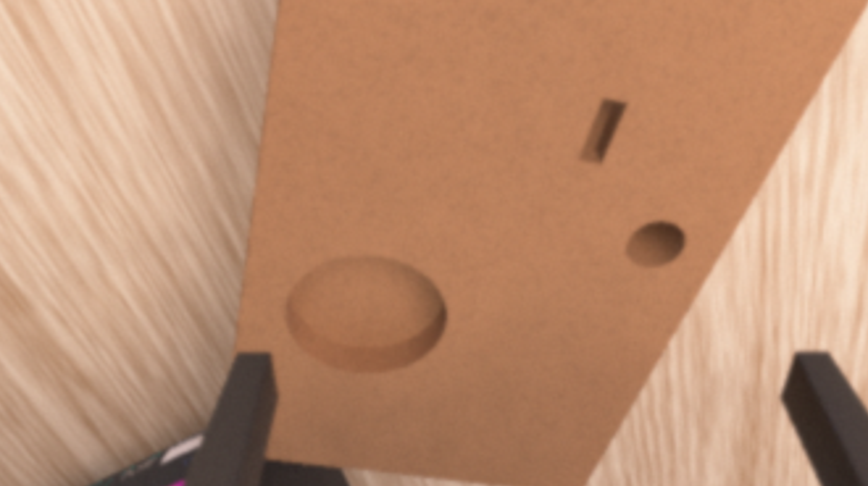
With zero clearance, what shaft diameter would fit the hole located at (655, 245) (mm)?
11 mm.
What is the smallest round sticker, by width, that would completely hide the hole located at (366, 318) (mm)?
33 mm.
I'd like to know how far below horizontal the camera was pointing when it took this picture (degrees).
52°.
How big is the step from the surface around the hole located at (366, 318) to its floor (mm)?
8 mm.
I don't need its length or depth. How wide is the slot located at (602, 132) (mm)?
4 mm.
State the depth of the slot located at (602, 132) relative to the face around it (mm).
6 mm.
